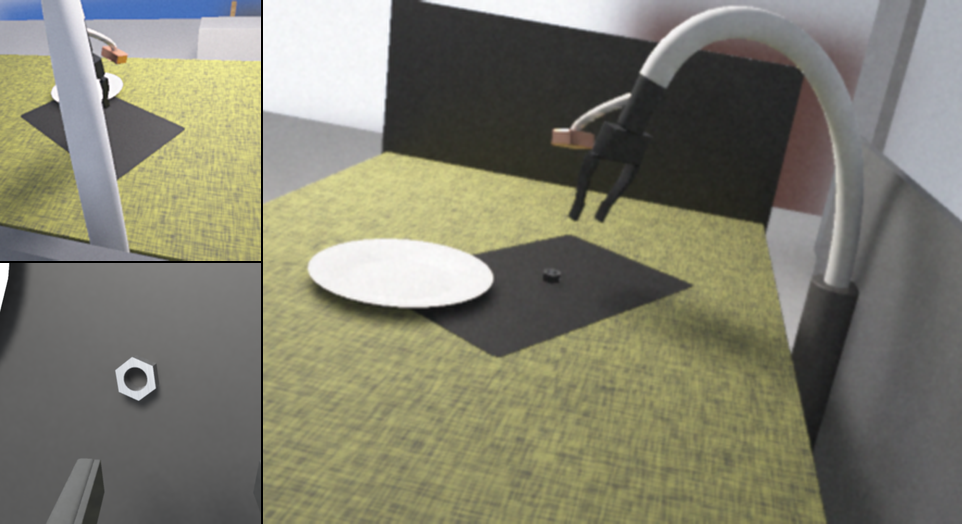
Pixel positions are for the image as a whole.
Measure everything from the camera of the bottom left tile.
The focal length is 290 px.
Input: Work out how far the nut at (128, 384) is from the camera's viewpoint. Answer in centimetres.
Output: 20.2 centimetres.
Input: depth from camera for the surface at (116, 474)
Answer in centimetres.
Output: 23.2 centimetres.
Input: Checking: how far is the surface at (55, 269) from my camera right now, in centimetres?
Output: 20.6 centimetres.
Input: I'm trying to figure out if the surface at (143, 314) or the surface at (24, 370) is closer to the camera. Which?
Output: The surface at (143, 314).
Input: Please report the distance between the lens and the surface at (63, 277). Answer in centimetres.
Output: 20.6 centimetres.
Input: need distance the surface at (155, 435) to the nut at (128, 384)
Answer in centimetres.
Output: 4.4 centimetres.
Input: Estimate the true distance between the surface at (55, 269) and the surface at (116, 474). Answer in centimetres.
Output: 15.5 centimetres.
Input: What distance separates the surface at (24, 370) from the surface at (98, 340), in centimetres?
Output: 6.4 centimetres.
